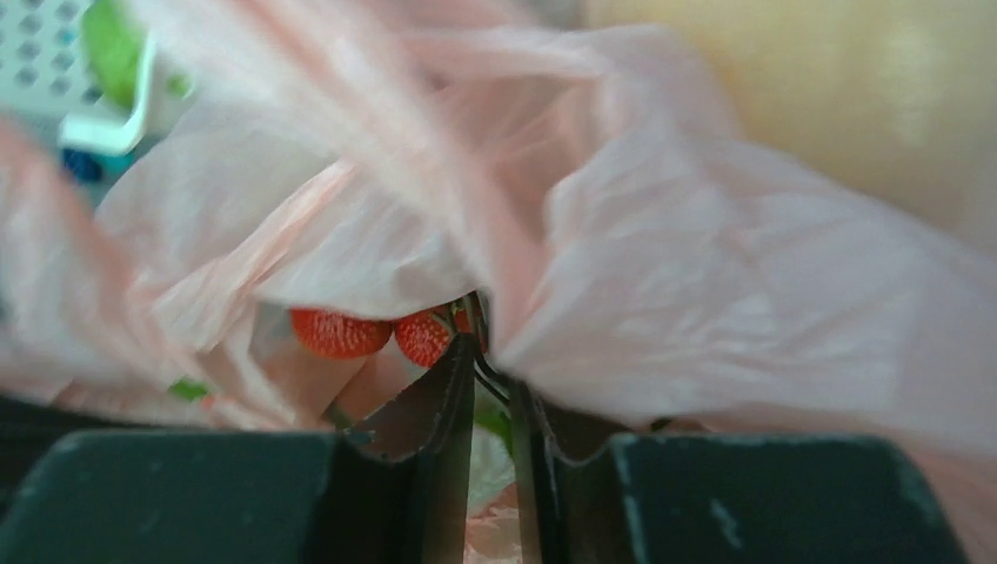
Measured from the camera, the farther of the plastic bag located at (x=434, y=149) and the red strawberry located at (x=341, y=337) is the red strawberry.
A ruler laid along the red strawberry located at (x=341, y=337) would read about 2.9 centimetres.
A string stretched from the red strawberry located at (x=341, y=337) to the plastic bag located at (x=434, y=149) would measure 6.5 centimetres.
